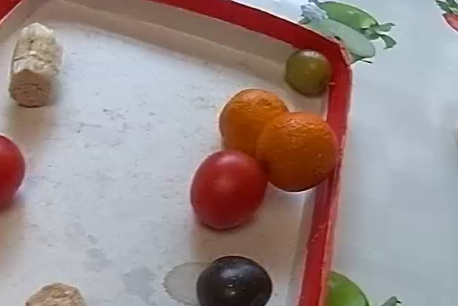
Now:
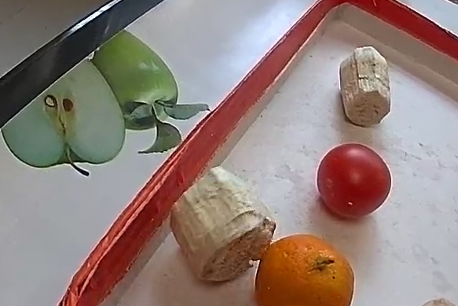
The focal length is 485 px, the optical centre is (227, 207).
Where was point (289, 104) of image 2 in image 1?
out of view
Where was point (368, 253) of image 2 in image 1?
[10, 242]
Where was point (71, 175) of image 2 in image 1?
out of view
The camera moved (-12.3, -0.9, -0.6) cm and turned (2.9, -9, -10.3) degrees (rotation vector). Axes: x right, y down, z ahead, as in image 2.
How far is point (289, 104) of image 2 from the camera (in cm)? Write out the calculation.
Same point in image 1: out of view, so can't triangulate
Estimated depth ≈ 24.9 cm
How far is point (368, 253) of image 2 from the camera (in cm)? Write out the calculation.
Same point in image 1: (10, 242)
Lens distortion: too large to triangulate
Estimated depth ≈ 20.3 cm
